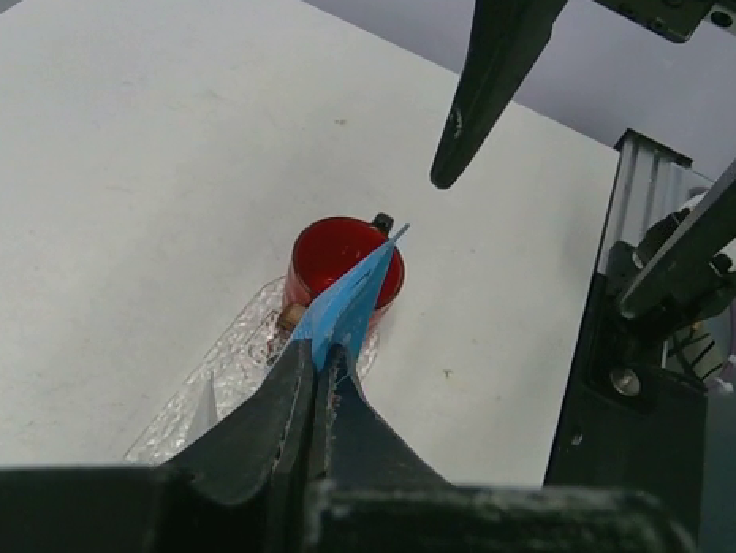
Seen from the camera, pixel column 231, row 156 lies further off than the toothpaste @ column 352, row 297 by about 48.1 centimetres.
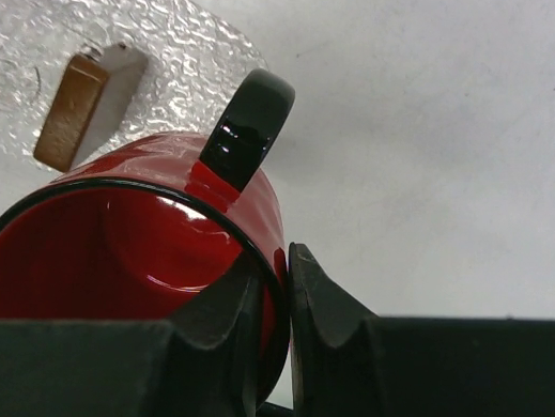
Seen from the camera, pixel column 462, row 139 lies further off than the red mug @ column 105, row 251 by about 11.6 centimetres.
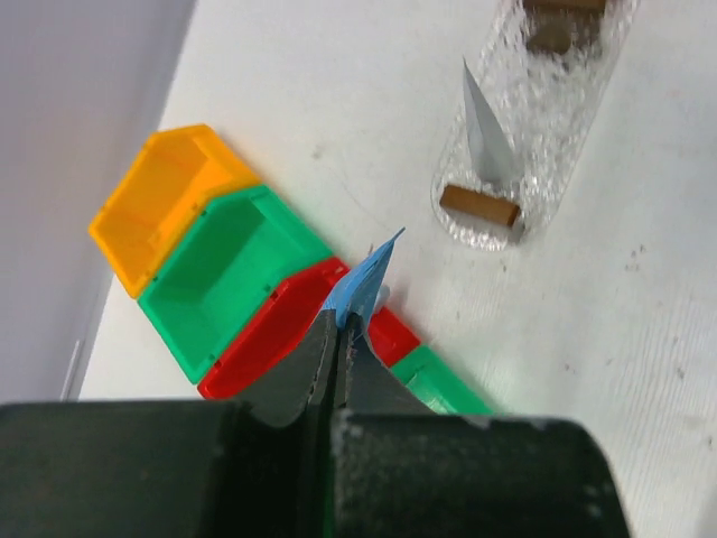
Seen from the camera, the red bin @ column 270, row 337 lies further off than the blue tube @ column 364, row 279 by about 26.7 centimetres.
